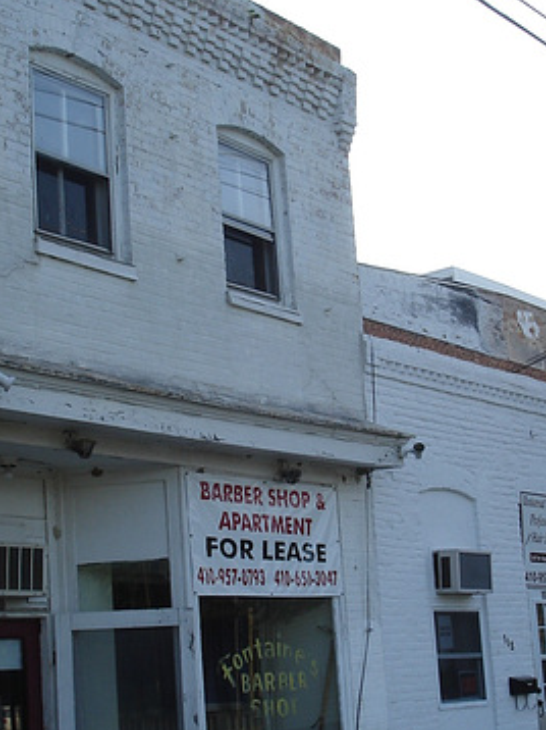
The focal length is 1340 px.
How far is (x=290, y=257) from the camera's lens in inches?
454

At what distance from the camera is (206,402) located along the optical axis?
31.8 ft

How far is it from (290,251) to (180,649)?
12.1 feet

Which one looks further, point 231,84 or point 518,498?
point 518,498

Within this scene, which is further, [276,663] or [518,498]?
[518,498]

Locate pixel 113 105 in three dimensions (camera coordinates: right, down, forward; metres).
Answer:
(-1.21, -1.96, 10.18)

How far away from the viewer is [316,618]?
36.3ft

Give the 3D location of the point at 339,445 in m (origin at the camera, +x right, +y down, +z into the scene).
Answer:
(0.55, 0.66, 11.08)

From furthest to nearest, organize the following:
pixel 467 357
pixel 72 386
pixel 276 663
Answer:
1. pixel 467 357
2. pixel 276 663
3. pixel 72 386

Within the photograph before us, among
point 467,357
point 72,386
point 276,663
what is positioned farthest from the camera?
point 467,357

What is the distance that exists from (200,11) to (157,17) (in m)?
0.54

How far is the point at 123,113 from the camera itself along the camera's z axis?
10.1m

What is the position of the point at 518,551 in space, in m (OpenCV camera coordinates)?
(2.51, 1.91, 13.75)

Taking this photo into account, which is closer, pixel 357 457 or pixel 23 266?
pixel 23 266

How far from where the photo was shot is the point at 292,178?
1177 cm

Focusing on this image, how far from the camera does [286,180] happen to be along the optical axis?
11716 millimetres

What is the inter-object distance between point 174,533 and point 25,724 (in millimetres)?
1725

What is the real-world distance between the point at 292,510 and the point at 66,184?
3.19 m

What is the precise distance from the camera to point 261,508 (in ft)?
34.5

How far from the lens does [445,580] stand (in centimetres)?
1240

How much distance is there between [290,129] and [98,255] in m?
2.96

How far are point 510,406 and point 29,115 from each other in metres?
6.76

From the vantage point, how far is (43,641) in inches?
381
